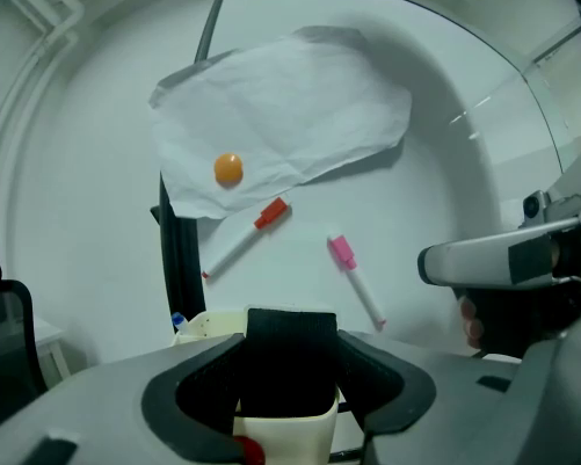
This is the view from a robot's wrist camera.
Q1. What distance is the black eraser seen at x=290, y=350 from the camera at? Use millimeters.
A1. Depth: 81 millimeters.

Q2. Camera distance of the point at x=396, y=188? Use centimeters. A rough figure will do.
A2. It's 18 centimeters away.

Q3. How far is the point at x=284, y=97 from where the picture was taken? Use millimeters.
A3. About 174 millimeters from the camera.

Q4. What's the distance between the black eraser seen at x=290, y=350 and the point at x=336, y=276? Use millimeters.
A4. approx 102 millimeters

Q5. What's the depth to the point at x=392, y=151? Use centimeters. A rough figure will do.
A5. Its depth is about 18 centimeters.

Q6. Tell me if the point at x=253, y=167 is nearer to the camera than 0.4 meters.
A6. Yes.

